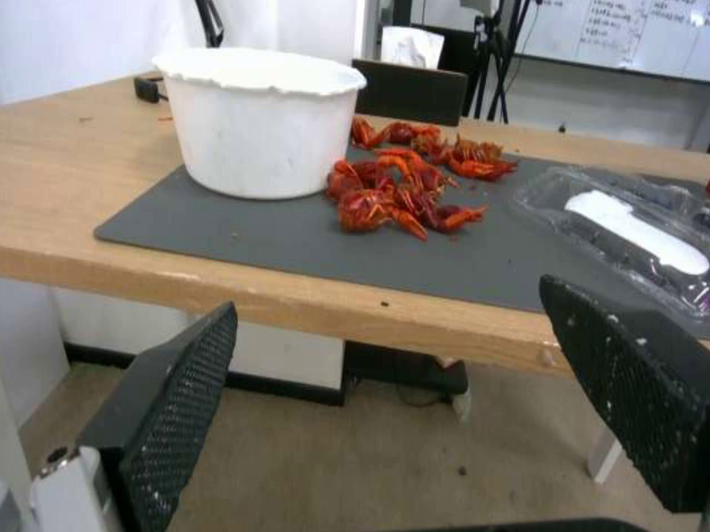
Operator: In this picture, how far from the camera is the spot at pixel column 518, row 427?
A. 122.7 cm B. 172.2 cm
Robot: A. 122.7 cm
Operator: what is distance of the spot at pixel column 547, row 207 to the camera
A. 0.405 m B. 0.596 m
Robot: A. 0.405 m
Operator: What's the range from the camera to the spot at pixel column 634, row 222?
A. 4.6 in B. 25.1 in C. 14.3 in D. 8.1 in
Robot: C. 14.3 in
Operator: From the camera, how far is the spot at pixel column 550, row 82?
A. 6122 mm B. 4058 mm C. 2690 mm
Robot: C. 2690 mm
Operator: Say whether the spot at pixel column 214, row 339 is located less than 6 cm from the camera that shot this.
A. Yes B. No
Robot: B. No
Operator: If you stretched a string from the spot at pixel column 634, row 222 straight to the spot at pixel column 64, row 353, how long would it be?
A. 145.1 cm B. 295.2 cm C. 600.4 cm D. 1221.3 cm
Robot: A. 145.1 cm
